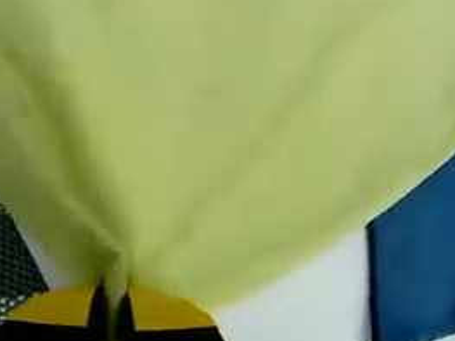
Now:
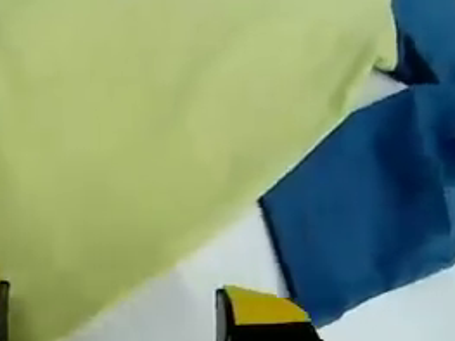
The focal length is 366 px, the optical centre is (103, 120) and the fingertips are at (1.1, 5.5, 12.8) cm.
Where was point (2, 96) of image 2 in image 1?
[84, 44]
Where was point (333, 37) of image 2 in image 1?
out of view
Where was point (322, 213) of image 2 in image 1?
[420, 246]
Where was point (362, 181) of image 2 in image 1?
out of view
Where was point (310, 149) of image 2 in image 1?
[430, 173]
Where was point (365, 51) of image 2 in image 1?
out of view
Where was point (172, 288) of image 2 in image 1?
[263, 308]
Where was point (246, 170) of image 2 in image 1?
[372, 185]
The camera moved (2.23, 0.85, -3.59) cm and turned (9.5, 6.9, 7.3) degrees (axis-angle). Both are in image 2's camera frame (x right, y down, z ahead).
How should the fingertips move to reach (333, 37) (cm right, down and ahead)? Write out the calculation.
Match in image 1: out of view, so can't triangulate
Depth by eye: about 15.8 cm
Right of the camera: about 11.8 cm
Down from the camera: about -4.3 cm
From the fingertips = (right, down, depth) - fingertips = (11.8, -4.3, 15.8) - (1.1, 5.5, 12.8) = (10.7, -9.8, 3.0) cm
Between the fingers? no
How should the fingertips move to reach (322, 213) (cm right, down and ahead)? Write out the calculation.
Match in image 1: (420, 246)
Lens distortion: too large to triangulate
Depth by eye: about 13.8 cm
Right of the camera: about 9.7 cm
Down from the camera: about 4.1 cm
From the fingertips = (right, down, depth) - fingertips = (9.7, 4.1, 13.8) - (1.1, 5.5, 12.8) = (8.6, -1.4, 1.0) cm
Between the fingers? no
